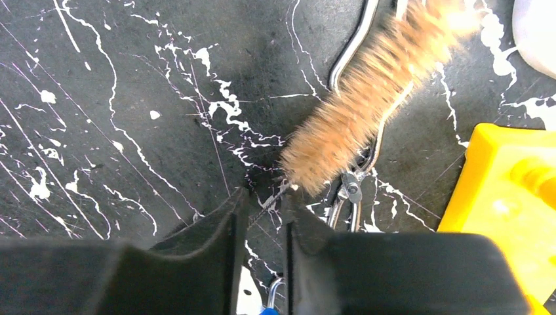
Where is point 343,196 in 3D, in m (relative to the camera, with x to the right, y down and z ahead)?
(0.035, 0.020, 0.154)

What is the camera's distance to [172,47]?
120mm

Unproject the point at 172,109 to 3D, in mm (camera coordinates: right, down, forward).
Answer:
(-50, -24, 132)

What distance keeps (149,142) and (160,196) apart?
0.105 feet

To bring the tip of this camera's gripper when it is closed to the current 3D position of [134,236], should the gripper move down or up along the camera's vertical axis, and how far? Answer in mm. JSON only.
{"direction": "down", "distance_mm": 28}

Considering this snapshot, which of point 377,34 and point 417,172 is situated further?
point 417,172

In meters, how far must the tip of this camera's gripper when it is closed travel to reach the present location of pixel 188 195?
0.041

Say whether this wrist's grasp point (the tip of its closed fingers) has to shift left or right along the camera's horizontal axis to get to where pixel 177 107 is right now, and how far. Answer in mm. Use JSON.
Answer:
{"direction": "left", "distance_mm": 39}

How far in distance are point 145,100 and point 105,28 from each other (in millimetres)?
32

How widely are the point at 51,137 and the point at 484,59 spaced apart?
0.205m

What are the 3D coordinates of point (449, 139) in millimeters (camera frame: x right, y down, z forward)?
(84, -10, 139)

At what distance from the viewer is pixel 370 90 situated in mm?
128

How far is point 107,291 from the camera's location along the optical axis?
0.098 ft

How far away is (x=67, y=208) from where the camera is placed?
159 millimetres

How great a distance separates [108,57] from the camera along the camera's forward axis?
0.122m

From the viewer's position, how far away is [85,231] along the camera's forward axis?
0.166 m

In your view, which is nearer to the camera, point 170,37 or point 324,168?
point 170,37

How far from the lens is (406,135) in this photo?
138 mm

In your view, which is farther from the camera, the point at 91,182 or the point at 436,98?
the point at 91,182

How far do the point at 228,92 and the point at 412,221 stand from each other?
12.4 centimetres

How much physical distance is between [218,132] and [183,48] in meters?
0.040

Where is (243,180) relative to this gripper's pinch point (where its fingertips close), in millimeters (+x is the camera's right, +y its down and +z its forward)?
(-11, -7, 1)

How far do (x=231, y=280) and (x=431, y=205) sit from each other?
0.126 m

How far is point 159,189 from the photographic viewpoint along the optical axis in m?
0.153

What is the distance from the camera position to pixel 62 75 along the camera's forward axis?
0.126 m
